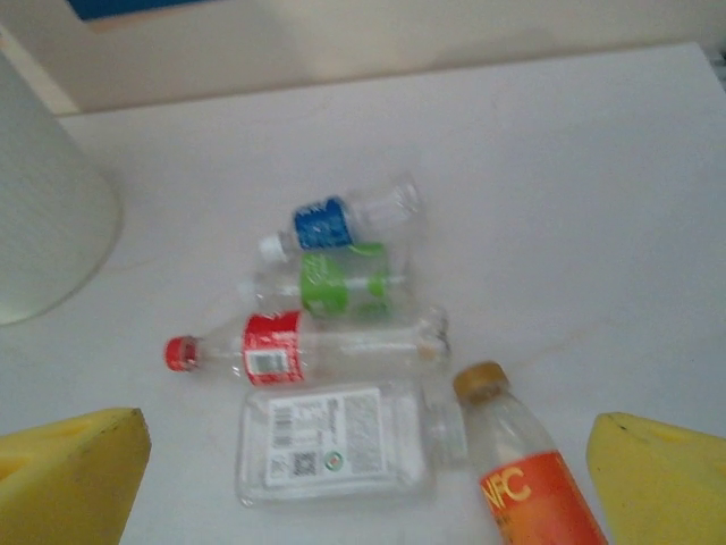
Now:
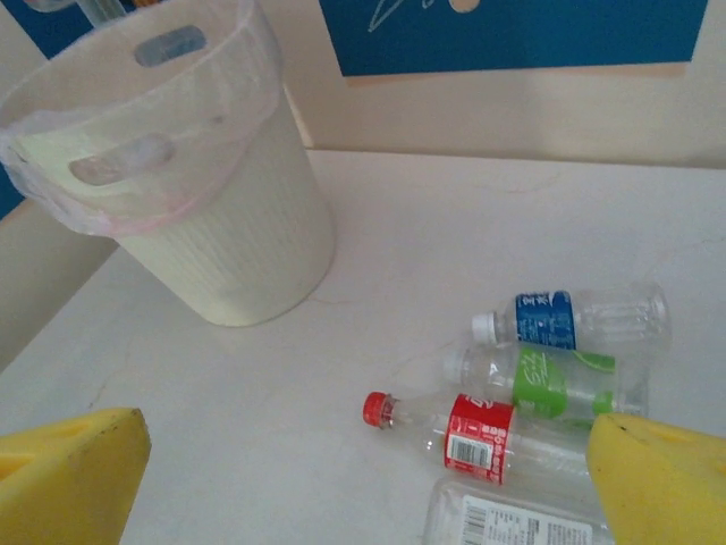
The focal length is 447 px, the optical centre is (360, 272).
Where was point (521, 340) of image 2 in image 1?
[304, 249]
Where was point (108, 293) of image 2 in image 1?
out of view
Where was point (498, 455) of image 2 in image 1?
[293, 356]
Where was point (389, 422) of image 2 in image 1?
[191, 362]
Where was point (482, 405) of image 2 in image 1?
[274, 317]
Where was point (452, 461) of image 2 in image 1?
[255, 376]
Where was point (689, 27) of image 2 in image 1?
out of view
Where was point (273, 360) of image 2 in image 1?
[70, 343]
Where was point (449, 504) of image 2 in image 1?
[256, 413]
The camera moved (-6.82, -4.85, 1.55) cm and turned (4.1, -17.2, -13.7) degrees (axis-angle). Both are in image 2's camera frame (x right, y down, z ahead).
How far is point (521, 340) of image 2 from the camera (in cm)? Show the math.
Match in image 1: (304, 249)
Lens distortion: small
Corrected for the turn = (304, 249) rotated by (-4.1, 17.2, 13.7) degrees = (441, 284)
Disparity in x = 441 − 521 = -80 px
Pixels from centre = 441 − 360 = 81 px
Depth = (focal length × move right − pixels from centre × move ahead) ÷ disparity = (447 × (-6.82) − 81 × 1.55) ÷ (-80) = (-3048.54 − 125.55) ÷ (-80) = -3174.09 ÷ (-80) = 39.7 cm
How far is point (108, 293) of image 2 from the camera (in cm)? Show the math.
Match in image 1: out of view, so can't triangulate
Depth by eye ≈ 68.0 cm
